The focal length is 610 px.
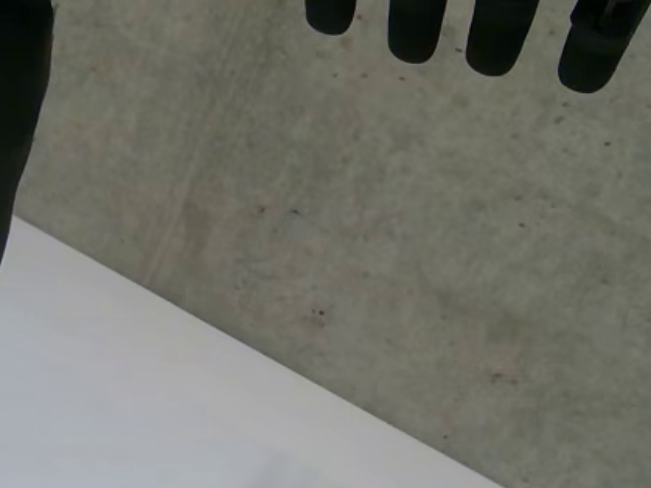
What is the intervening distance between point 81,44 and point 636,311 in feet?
2.237

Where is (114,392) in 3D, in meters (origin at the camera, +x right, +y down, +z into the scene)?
(-0.176, 0.123, 0.496)

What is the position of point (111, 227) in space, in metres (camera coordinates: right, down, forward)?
(-0.264, -0.020, 0.746)

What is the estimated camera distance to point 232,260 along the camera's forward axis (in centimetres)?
71.4

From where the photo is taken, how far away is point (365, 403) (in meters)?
0.696

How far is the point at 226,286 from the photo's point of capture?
72.0 cm

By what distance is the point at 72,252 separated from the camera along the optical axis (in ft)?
2.450

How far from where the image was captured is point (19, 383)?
0.451m

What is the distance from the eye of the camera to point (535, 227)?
0.634 meters

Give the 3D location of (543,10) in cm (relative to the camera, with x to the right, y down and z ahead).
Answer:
(21.0, -22.5, 61.0)

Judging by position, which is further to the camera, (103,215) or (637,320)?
(103,215)

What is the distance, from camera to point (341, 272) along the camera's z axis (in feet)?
2.249

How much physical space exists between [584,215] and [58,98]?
0.615 m

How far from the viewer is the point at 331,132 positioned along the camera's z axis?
670 millimetres

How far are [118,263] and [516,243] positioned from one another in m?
0.466

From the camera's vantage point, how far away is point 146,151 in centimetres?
72.3

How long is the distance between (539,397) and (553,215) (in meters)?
0.193

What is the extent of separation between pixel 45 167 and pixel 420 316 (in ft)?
1.620

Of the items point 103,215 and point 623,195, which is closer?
point 623,195

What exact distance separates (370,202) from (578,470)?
363mm
